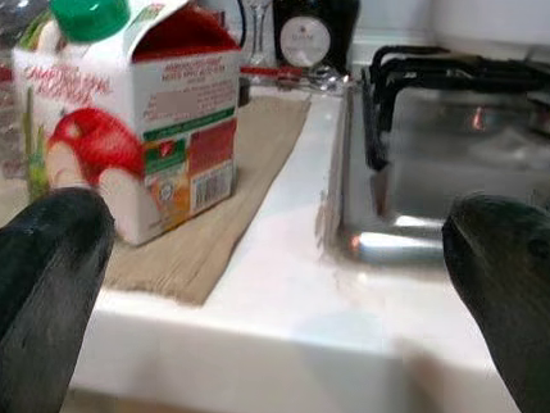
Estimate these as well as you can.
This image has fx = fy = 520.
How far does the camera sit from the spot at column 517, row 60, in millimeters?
440 millimeters

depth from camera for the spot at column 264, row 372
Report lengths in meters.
0.168 meters

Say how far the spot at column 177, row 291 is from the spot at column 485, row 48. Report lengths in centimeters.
37.4 centimeters

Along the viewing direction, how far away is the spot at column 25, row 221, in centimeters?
7.5 centimeters

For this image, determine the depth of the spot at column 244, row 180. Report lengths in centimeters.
27.0 centimeters

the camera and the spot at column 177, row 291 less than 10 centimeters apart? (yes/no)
no

